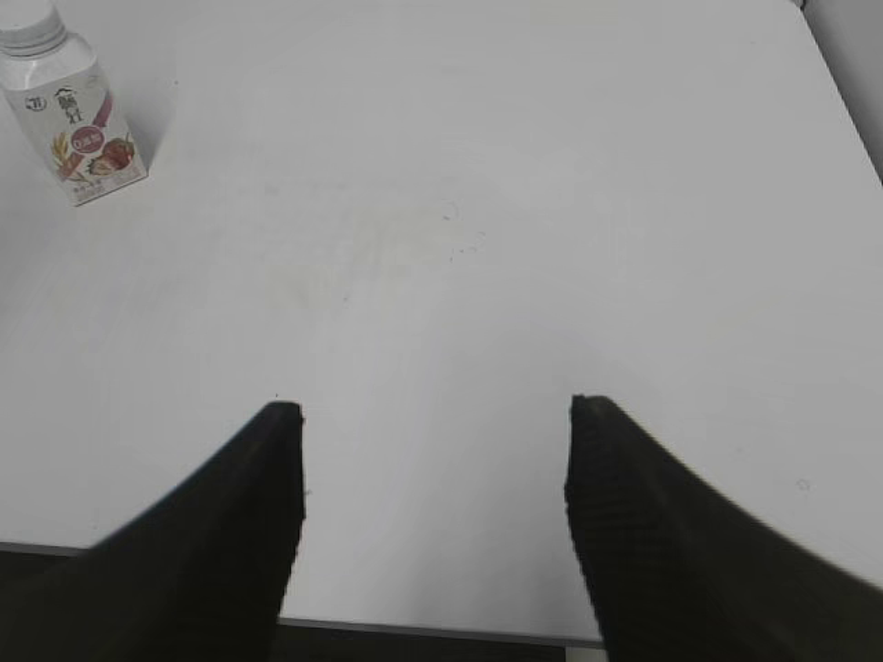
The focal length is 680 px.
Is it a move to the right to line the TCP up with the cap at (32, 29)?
no
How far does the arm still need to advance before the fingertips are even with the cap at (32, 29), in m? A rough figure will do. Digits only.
0.30
